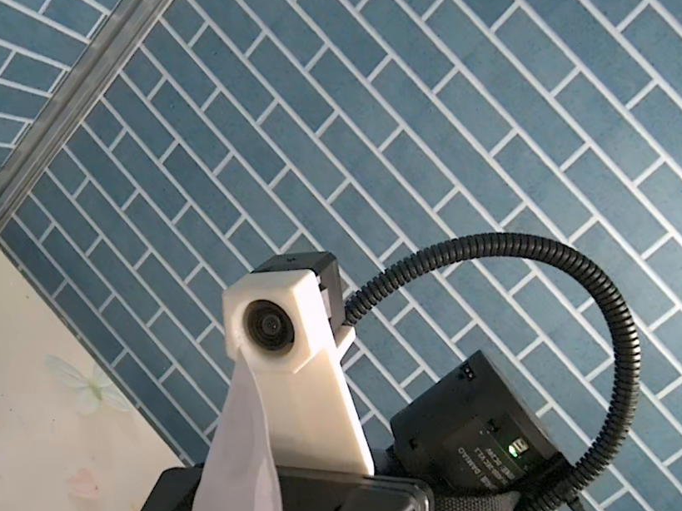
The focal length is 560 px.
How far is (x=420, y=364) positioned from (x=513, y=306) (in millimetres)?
124

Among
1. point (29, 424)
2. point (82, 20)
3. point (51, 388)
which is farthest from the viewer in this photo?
point (82, 20)

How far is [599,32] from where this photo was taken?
25.16 inches

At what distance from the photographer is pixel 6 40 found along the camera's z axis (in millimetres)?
560

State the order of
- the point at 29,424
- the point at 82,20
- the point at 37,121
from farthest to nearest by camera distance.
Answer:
the point at 37,121
the point at 82,20
the point at 29,424

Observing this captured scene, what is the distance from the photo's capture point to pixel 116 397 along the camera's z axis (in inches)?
25.97

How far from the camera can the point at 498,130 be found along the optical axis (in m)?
0.659

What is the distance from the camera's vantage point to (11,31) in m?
0.556

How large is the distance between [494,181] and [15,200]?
613 mm

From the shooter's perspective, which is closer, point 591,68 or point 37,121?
point 591,68

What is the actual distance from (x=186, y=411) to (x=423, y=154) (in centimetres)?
43.2

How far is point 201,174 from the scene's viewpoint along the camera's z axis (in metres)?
0.702

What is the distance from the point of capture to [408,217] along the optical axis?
26.67 inches

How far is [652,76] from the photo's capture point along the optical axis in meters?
0.636

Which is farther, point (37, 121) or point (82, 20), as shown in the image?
point (37, 121)

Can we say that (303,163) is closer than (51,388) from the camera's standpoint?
No

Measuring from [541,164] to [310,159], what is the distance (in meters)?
0.262

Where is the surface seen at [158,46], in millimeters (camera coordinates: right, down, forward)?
(-232, -242, 695)

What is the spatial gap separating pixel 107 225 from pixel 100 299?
0.311ft

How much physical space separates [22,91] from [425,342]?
55.2 centimetres

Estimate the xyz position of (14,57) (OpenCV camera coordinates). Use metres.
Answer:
(-0.354, -0.199, 0.583)

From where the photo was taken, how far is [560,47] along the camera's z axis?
645 mm

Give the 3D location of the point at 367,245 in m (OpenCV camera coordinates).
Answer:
(0.028, -0.007, 0.686)
